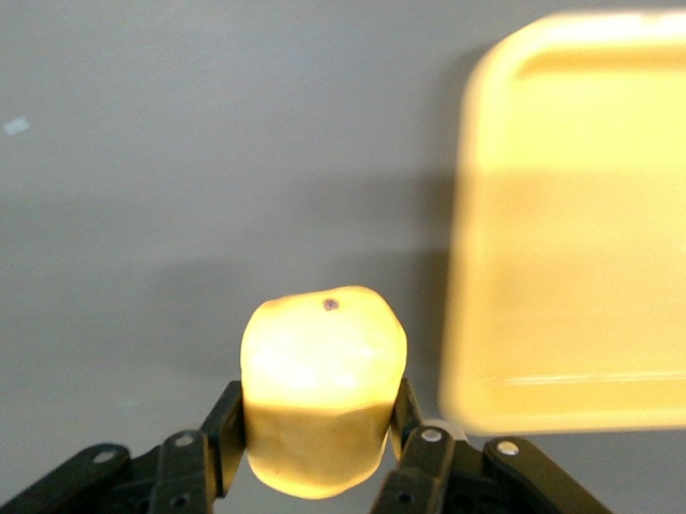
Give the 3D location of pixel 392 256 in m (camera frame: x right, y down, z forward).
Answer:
(0.029, -0.003, 0.262)

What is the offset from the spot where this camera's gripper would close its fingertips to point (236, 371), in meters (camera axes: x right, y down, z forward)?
(-0.066, 0.014, 0.125)

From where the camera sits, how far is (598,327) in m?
0.277

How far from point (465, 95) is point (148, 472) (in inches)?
8.87

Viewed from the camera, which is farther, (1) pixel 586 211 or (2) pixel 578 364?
(2) pixel 578 364

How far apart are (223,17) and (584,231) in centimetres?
23.9

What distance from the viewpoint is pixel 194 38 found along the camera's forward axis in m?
0.217

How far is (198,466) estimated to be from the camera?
0.332ft

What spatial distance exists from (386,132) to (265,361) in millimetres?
158

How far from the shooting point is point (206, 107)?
0.230m

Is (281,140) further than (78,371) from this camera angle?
No

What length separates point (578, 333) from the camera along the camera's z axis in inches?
10.93

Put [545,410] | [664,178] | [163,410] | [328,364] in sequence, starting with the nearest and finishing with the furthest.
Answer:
1. [328,364]
2. [664,178]
3. [545,410]
4. [163,410]

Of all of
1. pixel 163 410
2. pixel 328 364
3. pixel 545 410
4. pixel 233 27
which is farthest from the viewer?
pixel 163 410

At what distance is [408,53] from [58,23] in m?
0.183

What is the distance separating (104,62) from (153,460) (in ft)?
0.685

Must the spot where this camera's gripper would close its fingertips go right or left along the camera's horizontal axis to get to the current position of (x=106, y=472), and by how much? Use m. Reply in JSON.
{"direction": "left", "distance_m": 0.048}

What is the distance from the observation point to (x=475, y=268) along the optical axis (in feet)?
0.780

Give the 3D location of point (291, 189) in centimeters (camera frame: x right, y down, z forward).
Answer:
(-3.3, -4.3, 24.6)

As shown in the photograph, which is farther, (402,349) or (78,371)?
(78,371)

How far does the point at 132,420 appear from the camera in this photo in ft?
0.987

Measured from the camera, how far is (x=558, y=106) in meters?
0.228

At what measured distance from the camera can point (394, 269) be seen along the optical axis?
0.265 metres

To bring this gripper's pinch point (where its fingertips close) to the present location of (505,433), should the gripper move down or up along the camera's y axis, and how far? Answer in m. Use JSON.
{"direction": "down", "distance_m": 0.060}

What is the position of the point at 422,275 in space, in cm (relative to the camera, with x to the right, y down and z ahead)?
(4.9, 0.9, 26.7)

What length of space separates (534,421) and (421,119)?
0.205 m

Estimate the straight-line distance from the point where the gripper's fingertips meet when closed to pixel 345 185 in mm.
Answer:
135
